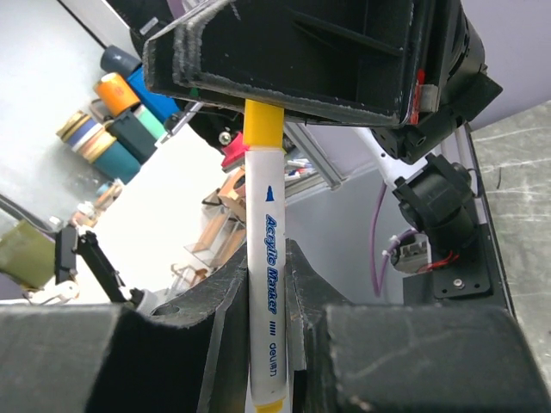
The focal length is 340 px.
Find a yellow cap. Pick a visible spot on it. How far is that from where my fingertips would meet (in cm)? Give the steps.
Where the fingertips would meet: pixel (269, 246), depth ≈ 14.9 cm
Yellow cap: pixel (263, 128), depth ≈ 10.3 cm
Ahead = object depth - fingertip depth = 10.3 - 14.9 = -4.6 cm
Right of the fingertips ≈ 0.0 cm
Down from the fingertips ≈ -4.2 cm
Straight-line distance = √(ahead² + right² + down²) = √((-4.6)² + 0.0² + (-4.2)²) = 6.2 cm
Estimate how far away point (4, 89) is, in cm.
222.0
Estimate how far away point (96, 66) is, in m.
2.557
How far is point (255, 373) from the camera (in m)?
0.111
